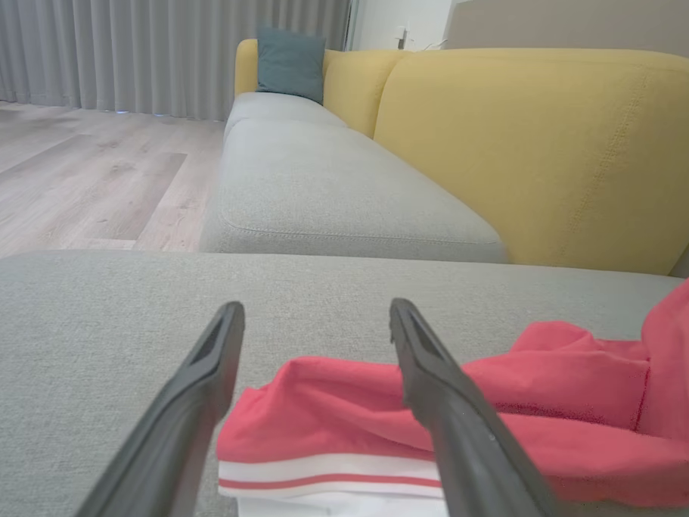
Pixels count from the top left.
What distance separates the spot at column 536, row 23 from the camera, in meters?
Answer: 1.180 m, roughly.
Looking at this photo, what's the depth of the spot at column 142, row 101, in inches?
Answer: The spot at column 142, row 101 sits about 126.3 in away.
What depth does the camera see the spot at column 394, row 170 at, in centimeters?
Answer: 94.9 cm from the camera.
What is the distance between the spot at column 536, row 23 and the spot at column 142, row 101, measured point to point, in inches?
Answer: Roughly 126.2 in.
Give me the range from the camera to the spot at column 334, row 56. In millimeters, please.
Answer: Maybe 2474 mm.
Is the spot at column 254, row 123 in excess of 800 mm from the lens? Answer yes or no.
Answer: Yes.
